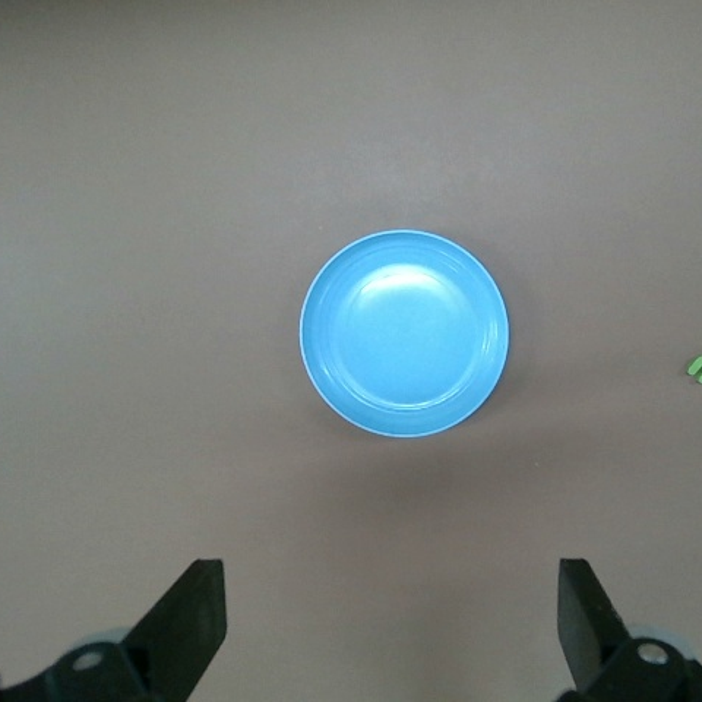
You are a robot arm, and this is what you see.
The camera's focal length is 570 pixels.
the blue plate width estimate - 196 mm
